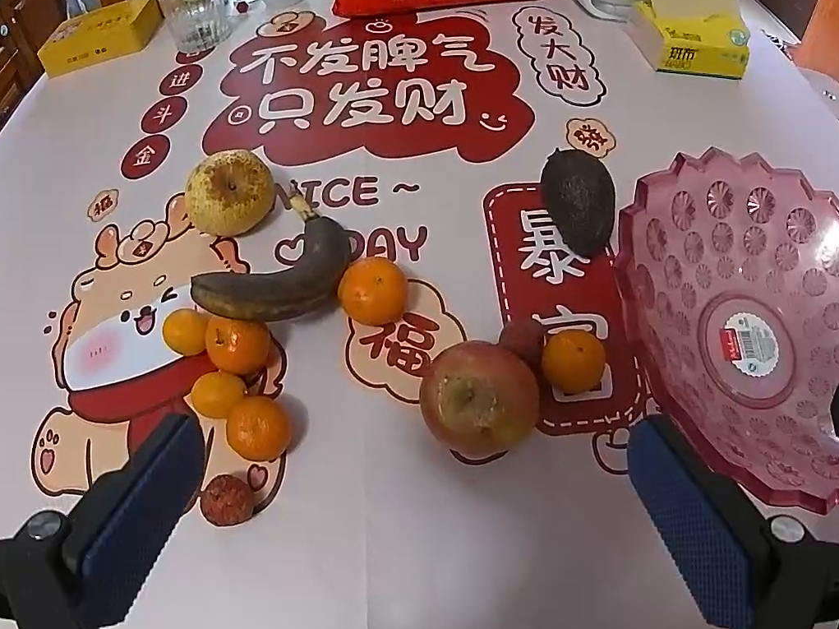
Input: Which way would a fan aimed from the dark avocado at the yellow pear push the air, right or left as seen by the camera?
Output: left
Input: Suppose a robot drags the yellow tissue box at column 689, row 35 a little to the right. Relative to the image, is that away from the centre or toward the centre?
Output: away from the centre
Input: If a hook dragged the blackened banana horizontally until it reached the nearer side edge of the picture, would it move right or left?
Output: left
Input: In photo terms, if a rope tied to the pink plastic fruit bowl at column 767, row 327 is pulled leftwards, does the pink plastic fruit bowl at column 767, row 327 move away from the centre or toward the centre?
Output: toward the centre
